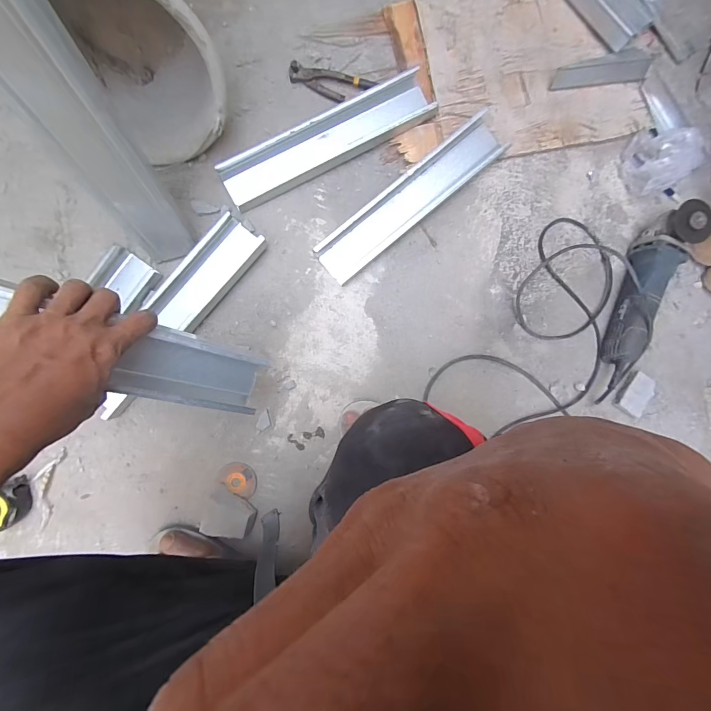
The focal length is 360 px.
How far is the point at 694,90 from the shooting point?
695mm

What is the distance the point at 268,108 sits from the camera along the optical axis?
620 mm

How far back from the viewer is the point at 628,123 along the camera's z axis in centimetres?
66.4

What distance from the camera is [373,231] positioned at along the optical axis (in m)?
0.618

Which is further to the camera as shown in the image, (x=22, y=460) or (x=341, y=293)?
(x=341, y=293)

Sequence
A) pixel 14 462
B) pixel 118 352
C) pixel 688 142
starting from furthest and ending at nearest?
pixel 688 142 → pixel 118 352 → pixel 14 462

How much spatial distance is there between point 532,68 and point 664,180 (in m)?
0.311

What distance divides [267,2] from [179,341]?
0.655 metres

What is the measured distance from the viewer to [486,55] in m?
0.636

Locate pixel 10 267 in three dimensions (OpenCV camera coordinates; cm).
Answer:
(-56.1, -14.3, 57.9)

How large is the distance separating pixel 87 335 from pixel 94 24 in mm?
534

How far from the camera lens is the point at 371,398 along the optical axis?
0.617 meters

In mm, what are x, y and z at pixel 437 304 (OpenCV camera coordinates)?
(146, -91, 632)

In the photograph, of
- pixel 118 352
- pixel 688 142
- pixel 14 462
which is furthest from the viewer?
pixel 688 142

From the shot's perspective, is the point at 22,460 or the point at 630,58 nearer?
the point at 22,460

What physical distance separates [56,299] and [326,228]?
1.372 ft

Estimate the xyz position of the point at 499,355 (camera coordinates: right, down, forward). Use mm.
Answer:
(255, 0, 633)

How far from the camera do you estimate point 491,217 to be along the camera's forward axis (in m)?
0.646

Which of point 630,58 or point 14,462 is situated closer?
point 14,462

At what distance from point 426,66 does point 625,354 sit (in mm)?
614

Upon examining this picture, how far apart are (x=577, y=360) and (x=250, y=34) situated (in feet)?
2.671

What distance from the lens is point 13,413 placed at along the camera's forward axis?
0.241 m

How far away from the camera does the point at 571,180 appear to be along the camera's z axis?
0.664m
